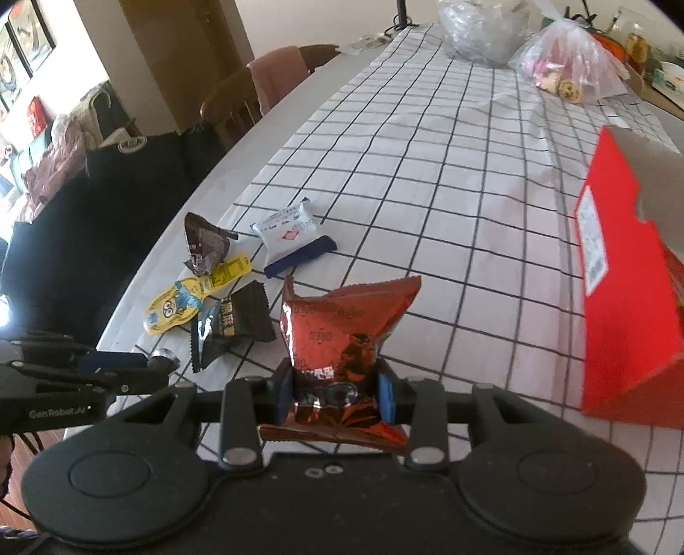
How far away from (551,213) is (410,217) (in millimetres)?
148

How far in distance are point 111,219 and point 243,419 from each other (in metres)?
0.67

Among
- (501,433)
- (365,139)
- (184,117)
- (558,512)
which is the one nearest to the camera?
(558,512)

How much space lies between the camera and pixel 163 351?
21.4 centimetres

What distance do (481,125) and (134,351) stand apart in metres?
0.49

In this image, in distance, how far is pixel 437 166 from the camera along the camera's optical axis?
32.0cm

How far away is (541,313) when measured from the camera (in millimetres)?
209

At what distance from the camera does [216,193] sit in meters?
0.38

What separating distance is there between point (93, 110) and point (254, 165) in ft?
5.53

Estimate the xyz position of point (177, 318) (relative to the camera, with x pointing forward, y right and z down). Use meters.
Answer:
(0.260, -0.143, 0.025)

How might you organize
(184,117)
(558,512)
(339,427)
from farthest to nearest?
(184,117) → (339,427) → (558,512)

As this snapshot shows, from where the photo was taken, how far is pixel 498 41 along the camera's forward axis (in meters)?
0.43

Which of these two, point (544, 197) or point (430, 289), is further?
point (544, 197)

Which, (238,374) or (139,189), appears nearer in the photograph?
(238,374)

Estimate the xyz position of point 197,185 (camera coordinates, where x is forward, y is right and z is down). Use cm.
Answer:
(64.3, -31.5, -23.9)

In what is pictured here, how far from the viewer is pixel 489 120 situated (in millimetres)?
362

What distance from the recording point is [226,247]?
0.29 m

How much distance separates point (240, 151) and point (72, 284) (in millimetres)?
455

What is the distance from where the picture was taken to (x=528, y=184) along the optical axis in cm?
28.2

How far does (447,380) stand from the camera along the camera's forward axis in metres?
0.20

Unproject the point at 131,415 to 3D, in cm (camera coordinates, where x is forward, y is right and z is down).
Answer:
(6.6, -5.4, 3.3)

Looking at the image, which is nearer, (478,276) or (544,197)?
(478,276)

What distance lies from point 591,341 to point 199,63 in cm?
265.9
